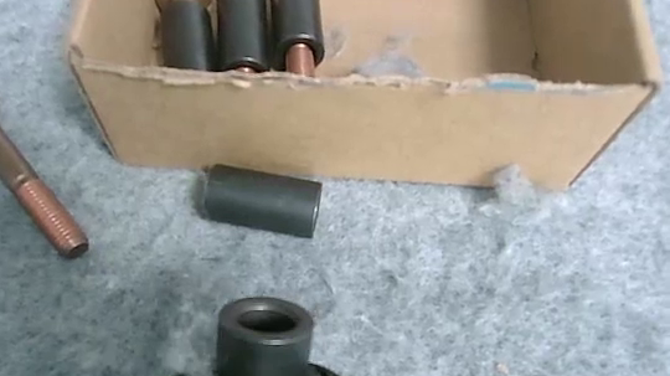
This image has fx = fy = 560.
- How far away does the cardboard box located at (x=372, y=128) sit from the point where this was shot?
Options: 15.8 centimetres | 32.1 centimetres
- 15.8 centimetres
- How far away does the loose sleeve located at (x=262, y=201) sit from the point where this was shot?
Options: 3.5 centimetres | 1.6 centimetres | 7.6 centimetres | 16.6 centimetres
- 16.6 centimetres
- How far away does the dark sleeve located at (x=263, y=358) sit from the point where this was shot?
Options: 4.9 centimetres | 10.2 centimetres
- 10.2 centimetres
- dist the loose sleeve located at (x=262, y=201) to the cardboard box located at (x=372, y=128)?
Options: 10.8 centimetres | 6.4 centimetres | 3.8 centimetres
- 3.8 centimetres
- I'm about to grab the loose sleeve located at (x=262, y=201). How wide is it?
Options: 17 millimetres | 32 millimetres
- 17 millimetres
